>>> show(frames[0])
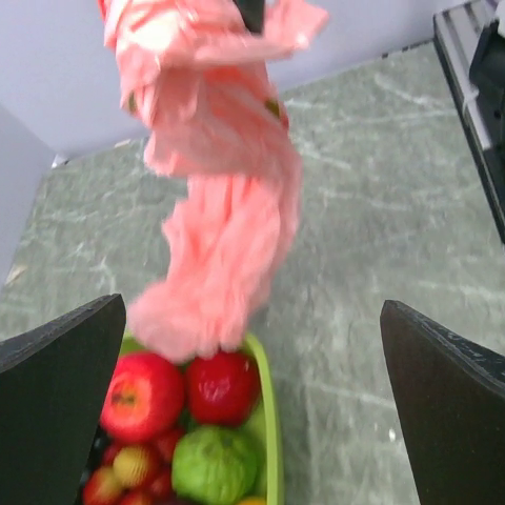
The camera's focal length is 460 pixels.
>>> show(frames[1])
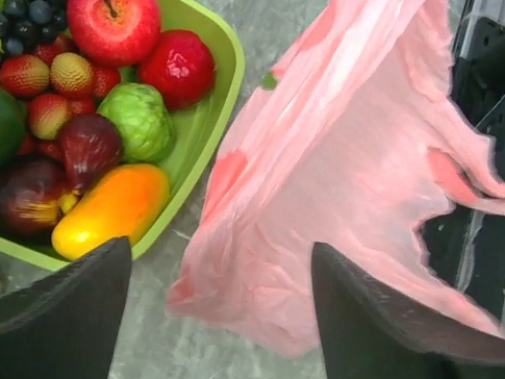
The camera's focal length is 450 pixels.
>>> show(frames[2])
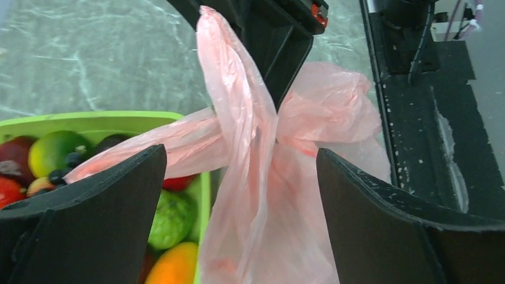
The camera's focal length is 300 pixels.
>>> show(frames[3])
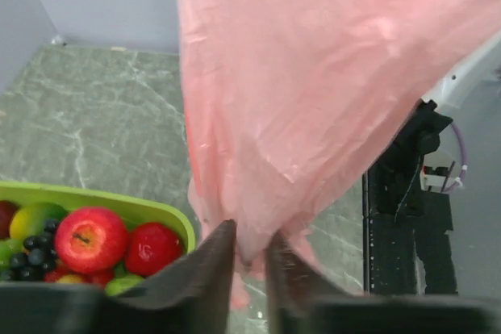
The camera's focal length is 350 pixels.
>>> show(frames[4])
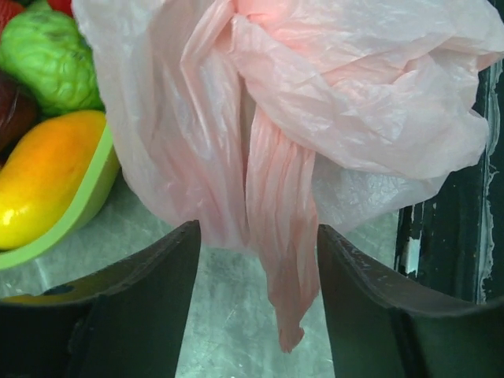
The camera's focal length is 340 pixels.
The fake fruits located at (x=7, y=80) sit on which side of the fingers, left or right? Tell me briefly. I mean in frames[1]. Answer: Should be left.
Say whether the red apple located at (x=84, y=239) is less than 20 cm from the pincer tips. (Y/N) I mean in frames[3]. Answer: N
